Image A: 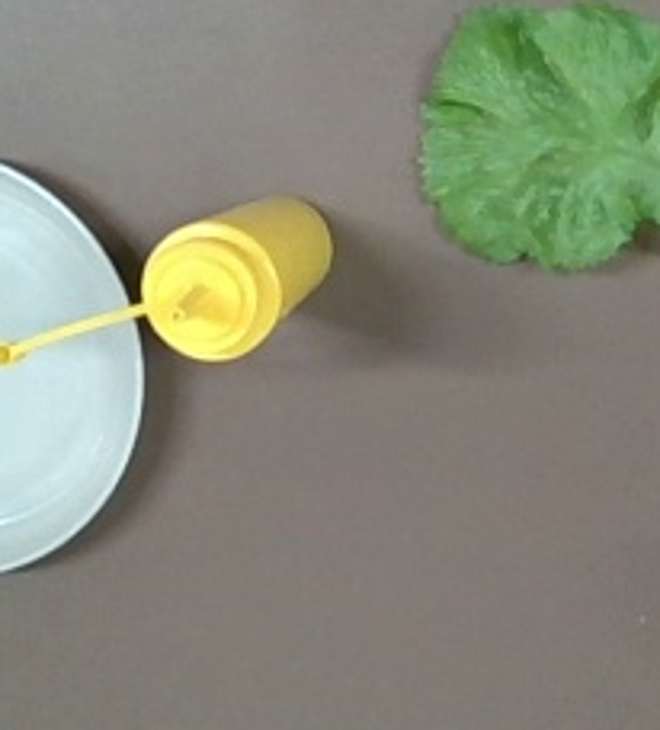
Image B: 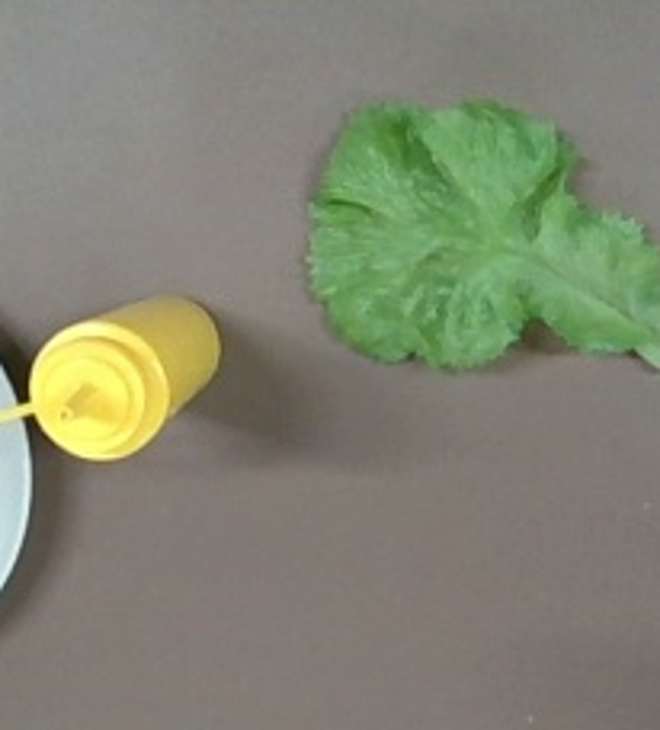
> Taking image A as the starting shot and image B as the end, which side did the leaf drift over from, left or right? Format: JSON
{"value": "right"}
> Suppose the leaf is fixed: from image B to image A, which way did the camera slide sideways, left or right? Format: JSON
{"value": "left"}
